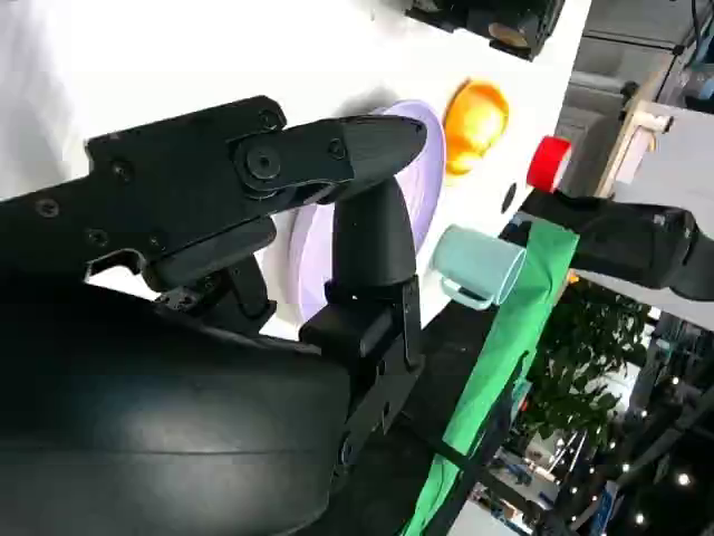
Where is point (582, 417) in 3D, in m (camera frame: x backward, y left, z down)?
(-4.021, -2.087, 1.346)

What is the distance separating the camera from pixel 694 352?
4.952 m

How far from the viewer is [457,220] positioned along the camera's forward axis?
575 mm

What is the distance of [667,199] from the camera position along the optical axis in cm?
200.7

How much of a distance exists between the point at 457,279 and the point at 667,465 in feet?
19.611

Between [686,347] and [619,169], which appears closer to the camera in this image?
[619,169]

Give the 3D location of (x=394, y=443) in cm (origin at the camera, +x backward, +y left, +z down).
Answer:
(-84.7, -7.1, 33.4)

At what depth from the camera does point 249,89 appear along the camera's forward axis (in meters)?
0.224

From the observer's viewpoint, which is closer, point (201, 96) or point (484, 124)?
point (201, 96)

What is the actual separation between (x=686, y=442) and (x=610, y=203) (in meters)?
5.070

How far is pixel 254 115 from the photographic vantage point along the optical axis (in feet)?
0.261

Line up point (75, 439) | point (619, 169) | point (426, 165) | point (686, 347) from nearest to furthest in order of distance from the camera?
point (75, 439)
point (426, 165)
point (619, 169)
point (686, 347)

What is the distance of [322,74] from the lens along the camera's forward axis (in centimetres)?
26.3

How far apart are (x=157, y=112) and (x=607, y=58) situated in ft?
8.674

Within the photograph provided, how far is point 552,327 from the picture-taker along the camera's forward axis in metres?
4.166

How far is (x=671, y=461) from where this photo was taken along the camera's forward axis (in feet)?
16.166

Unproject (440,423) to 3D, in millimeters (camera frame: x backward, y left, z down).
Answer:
(-888, -168, 309)

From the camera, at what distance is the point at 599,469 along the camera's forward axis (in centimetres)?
509.0

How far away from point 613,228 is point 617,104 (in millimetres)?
1005

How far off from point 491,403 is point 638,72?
6.645ft

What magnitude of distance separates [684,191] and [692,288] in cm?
88.7

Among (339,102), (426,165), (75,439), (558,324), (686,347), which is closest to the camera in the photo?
(75,439)

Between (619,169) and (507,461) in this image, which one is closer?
(619,169)
